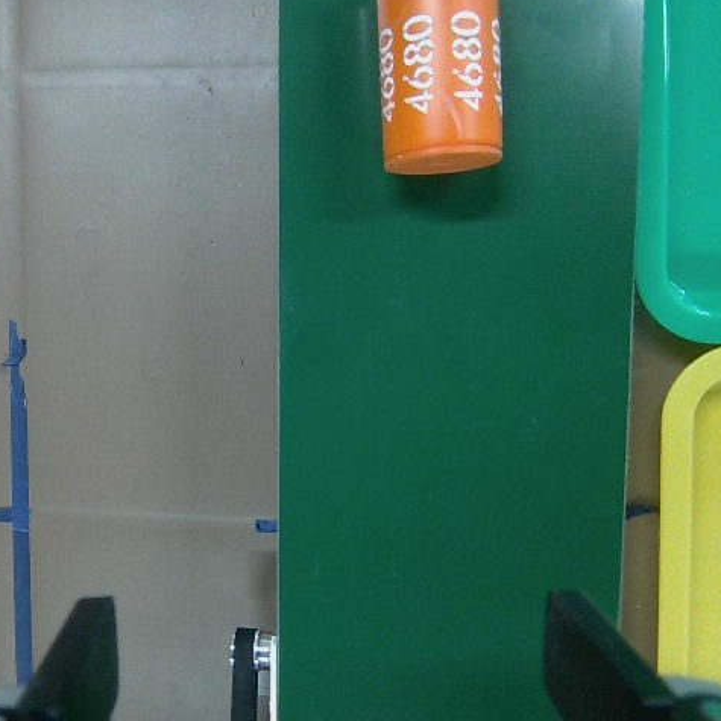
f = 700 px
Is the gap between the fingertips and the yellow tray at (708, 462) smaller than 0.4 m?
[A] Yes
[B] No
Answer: A
